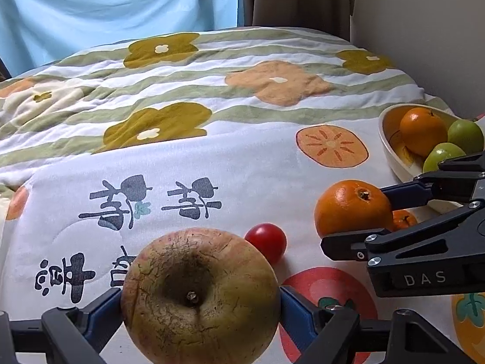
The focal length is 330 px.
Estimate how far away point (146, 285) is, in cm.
12.7
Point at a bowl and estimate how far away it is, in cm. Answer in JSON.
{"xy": [388, 128], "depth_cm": 31.5}
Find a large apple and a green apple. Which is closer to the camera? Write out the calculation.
Large apple: at (200, 295), depth: about 12.4 cm
Green apple: at (466, 134), depth: about 27.5 cm
Depths: 12.4 < 27.5
Closer: large apple
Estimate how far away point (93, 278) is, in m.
0.244
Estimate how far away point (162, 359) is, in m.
0.120
